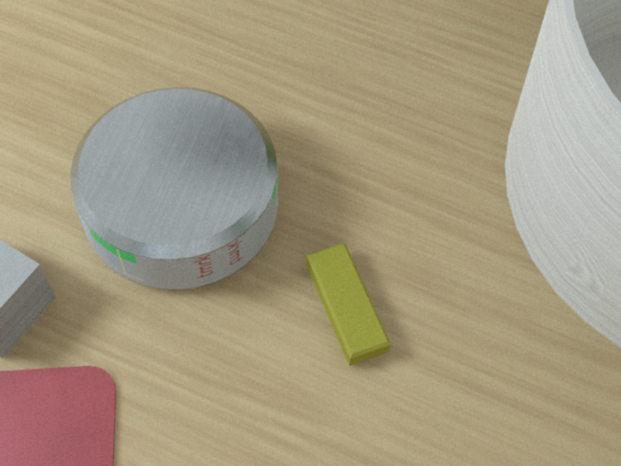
the can at pixel (176, 187) distance from viewpoint: 37.6 centimeters
depth of the block at pixel (348, 304): 37.9 centimeters
point (223, 54) camera distance: 45.6 centimeters
distance between point (519, 192) and the block at pixel (348, 304): 9.0 centimeters
point (78, 154) to the can at pixel (176, 187) dist: 4.5 centimeters
point (67, 131) depth: 43.2 centimeters
distance from camera to point (519, 192): 39.9 centimeters
point (335, 278) camera distance: 38.5 centimeters
